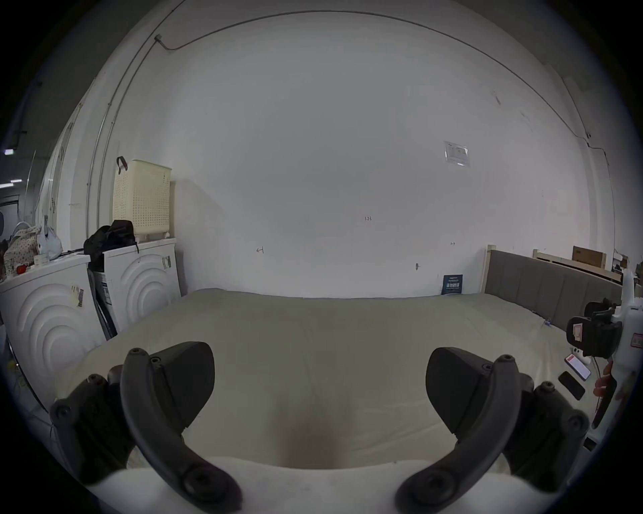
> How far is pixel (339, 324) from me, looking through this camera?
76.1 cm
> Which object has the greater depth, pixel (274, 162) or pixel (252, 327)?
pixel (274, 162)
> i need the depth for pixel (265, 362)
50.1 cm
